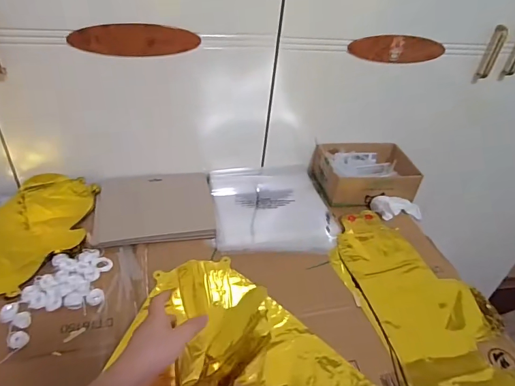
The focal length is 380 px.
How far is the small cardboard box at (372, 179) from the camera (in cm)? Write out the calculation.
Edges: (310, 175), (422, 175)
Actual size ≈ 23.0 cm
Apparent size = 422 - 310 = 112 px
Depth = focal length × actual size / apparent size = 380 × 23.0 / 112 = 78.0 cm
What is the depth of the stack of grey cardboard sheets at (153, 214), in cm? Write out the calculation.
Edges: (93, 214), (214, 204)
Actual size ≈ 21.4 cm
Apparent size = √((214 - 93)² + (214 - 204)²) = 121 px
Depth = focal length × actual size / apparent size = 380 × 21.4 / 121 = 67.2 cm
